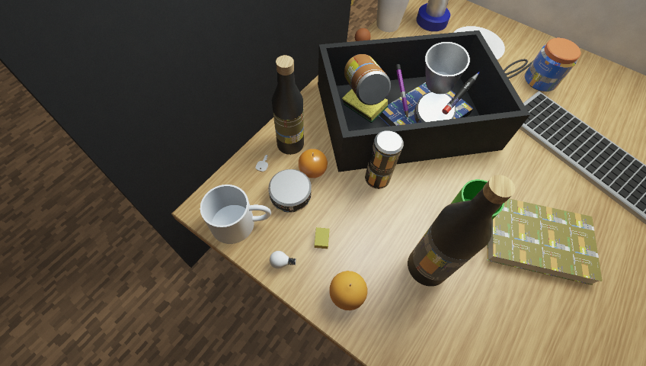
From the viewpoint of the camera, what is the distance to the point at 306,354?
1324 millimetres

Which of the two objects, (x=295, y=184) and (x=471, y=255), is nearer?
(x=471, y=255)

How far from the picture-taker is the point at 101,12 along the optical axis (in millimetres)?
645

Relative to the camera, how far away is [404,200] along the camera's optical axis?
74.8 cm

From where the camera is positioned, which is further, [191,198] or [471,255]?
[191,198]

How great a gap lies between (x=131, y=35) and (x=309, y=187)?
0.461 meters

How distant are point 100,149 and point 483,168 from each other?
0.843 metres

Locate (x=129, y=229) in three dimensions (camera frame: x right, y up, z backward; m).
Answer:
(-0.826, -0.196, -1.544)

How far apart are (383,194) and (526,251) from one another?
28.3 centimetres

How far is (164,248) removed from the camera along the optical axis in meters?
1.506

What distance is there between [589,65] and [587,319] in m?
0.699

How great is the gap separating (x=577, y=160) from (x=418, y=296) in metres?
0.484

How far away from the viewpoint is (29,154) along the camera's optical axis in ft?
5.625

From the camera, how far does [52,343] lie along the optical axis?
51.68 inches

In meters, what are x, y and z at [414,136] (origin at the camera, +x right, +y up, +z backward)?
(0.178, 0.092, -0.710)

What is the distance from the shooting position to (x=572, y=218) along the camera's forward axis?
2.334ft

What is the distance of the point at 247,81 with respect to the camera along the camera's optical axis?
3.647ft

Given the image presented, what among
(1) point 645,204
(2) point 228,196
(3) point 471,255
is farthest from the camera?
(1) point 645,204

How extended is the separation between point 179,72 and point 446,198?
2.225 feet

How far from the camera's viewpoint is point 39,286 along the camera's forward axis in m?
1.412

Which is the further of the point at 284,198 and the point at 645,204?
the point at 645,204

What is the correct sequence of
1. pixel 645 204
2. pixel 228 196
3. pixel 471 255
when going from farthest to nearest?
1. pixel 645 204
2. pixel 228 196
3. pixel 471 255

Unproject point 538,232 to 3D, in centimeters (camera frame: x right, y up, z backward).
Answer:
(41.2, -9.4, -69.4)
